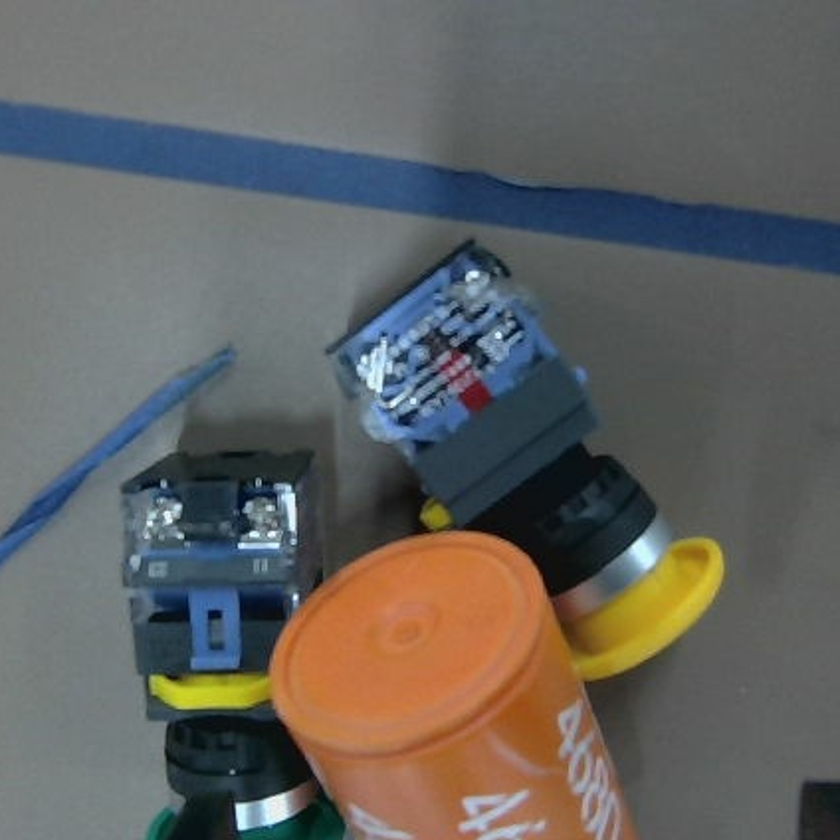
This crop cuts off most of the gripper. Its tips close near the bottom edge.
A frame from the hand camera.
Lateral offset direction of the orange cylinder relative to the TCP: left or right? left
